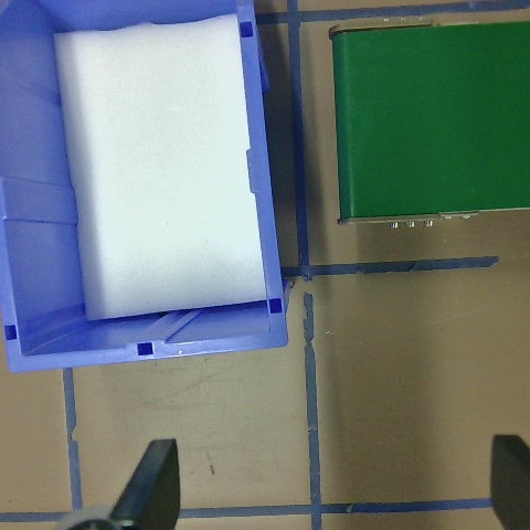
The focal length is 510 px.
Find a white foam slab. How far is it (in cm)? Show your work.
Location: (154, 105)
Opposite edges: (145, 24), (177, 308)
Span in the image = sqrt((177 - 145)**2 + (308 - 24)**2) = 286 px
Physical span ~ 25.1 cm
Distance from the camera = focal length * physical span / span in the image = 510 * 25.1 / 286 = 44.8 cm
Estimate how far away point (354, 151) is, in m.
0.415
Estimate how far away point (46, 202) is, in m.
0.414
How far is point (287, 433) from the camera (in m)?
0.503
